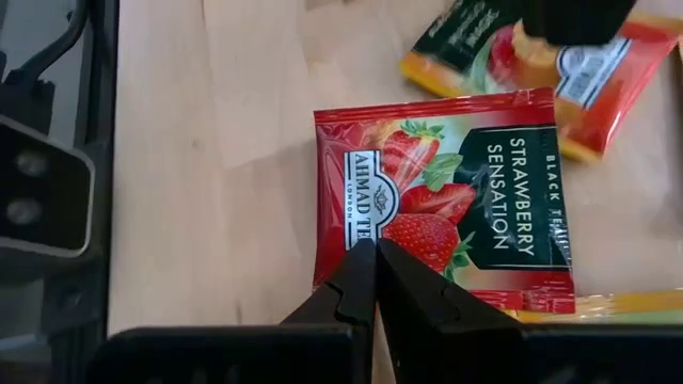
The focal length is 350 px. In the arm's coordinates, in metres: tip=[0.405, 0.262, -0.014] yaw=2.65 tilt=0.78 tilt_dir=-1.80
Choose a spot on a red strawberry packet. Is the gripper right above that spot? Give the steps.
Red strawberry packet: at (448, 208)
Where the gripper would land: (382, 252)
Offset right in the picture ≈ 0.020 m
Offset up in the picture ≈ 0.009 m
Picture right, in the arm's axes = (cos(yaw), sin(yaw)) = (cos(2.65), sin(2.65)) = (-0.882, 0.472)
Picture up, in the arm's axes = (-sin(yaw), cos(yaw)) = (-0.472, -0.882)
Move = offset right × picture right + offset up × picture up = 0.020 × (-0.882, 0.472) + 0.009 × (-0.472, -0.882) = (-0.022, 0.002) m
Target = tip + move = (0.405, 0.262) + (-0.022, 0.002) = (0.383, 0.264) m
Length of the move = √((-0.022)² + 0.002²) = 0.022 m
Lined up (within 0.02 m)? 0.022 ≥ 0.02, so no
